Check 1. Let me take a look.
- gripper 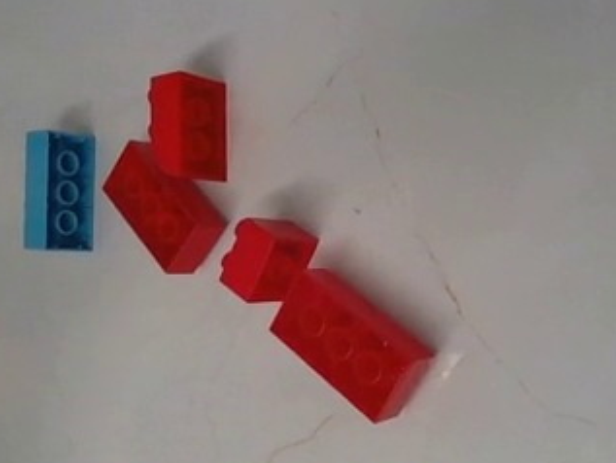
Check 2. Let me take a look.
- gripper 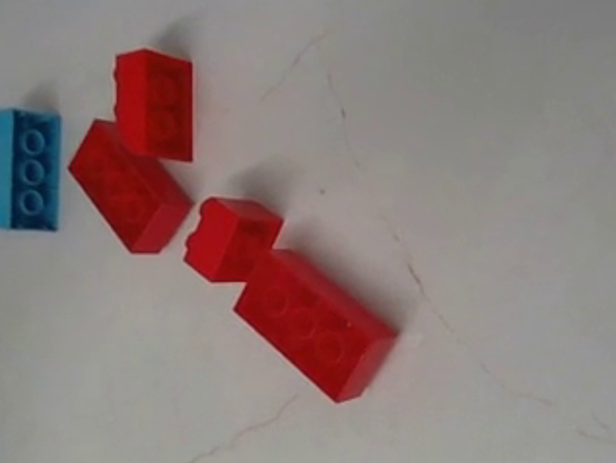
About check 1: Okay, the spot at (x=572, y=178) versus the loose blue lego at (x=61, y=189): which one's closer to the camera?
The spot at (x=572, y=178).
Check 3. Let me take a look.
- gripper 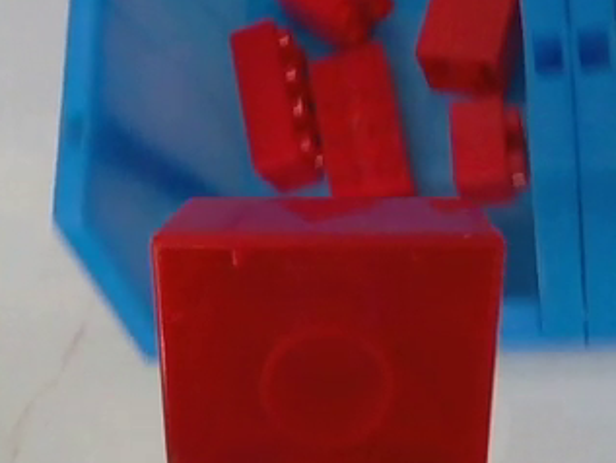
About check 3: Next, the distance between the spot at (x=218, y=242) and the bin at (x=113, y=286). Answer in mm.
Around 189 millimeters.
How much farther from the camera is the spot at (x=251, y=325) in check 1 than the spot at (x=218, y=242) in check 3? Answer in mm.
293 millimeters.
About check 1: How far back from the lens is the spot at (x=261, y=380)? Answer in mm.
Around 356 millimeters.
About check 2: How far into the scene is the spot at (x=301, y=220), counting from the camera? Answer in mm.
Around 333 millimeters.
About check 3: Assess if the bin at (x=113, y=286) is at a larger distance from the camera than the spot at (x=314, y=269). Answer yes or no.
Yes.
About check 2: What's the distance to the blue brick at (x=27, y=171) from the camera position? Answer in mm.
Around 418 millimeters.
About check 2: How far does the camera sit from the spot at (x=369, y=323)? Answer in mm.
Around 297 millimeters.
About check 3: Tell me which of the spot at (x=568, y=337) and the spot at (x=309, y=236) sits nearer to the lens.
The spot at (x=309, y=236).
